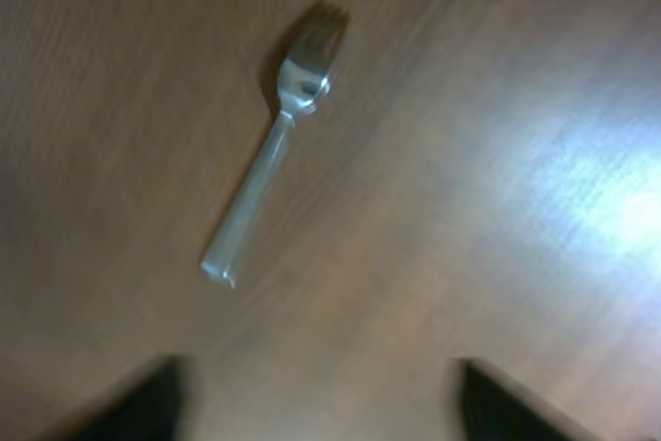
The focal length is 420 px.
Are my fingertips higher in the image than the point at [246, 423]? Yes.
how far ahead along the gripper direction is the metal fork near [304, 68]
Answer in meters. Roughly 0.188 meters ahead of the tips.
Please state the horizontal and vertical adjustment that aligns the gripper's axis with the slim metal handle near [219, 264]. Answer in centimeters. To line the gripper up with the slim metal handle near [219, 264] in its own frame, it should move 6.6 centimeters to the left and 7.0 centimeters down.
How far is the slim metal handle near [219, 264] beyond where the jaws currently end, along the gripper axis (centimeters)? 17.0 centimeters more.
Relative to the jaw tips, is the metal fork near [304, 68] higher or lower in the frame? In the frame, the metal fork near [304, 68] appears higher than the jaw tips.
